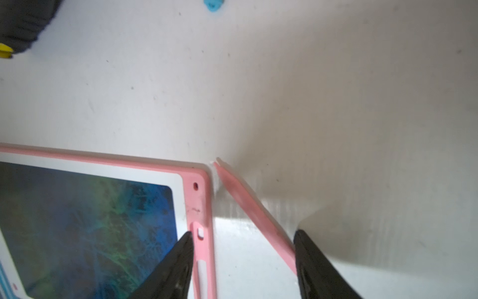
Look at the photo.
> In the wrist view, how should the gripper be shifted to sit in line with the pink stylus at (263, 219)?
right: 1.2 centimetres, then up: 0.9 centimetres
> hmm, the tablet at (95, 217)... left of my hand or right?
left
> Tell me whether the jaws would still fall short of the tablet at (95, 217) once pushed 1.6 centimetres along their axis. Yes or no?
yes
